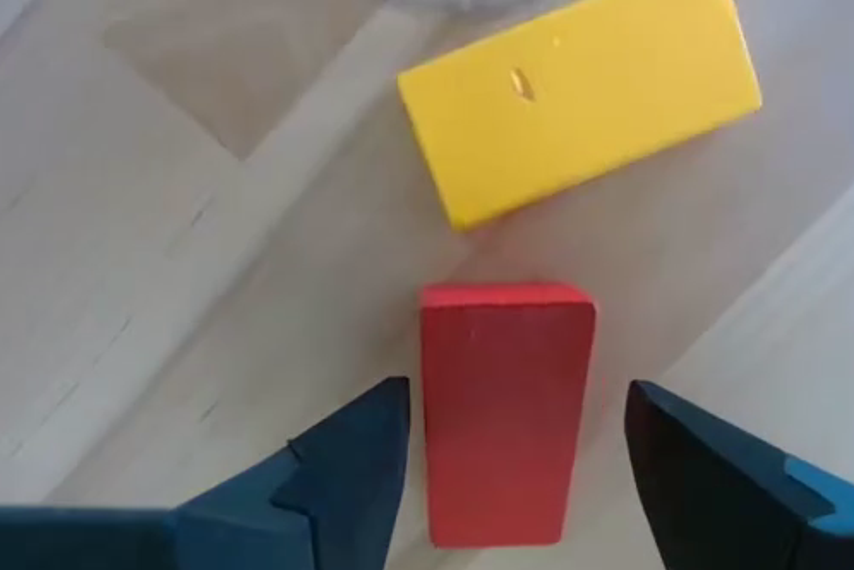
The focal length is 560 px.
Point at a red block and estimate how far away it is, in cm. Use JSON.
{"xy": [505, 411], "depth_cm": 9.7}
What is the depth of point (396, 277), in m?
0.111
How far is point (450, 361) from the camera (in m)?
0.093
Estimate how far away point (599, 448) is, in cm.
12.0
